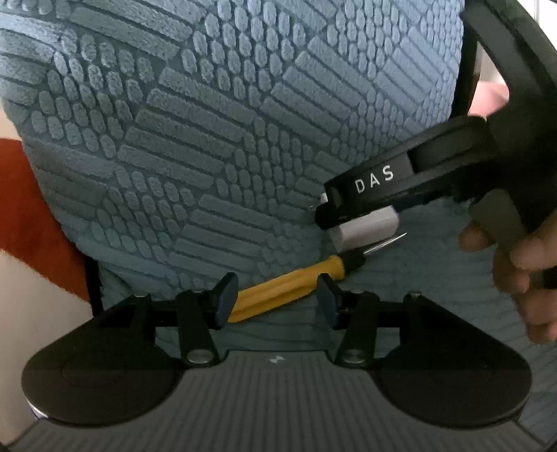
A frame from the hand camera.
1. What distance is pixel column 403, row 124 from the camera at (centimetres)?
Approximately 21.2 cm.
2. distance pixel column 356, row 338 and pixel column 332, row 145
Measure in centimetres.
Roughly 15.9 cm in a straight line.
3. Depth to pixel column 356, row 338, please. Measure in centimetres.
Its depth is about 6.8 cm.
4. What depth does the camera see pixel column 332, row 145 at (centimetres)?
Maybe 19.6 cm.
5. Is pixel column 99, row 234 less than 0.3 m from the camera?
yes
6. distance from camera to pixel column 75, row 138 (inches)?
Around 4.2 in.
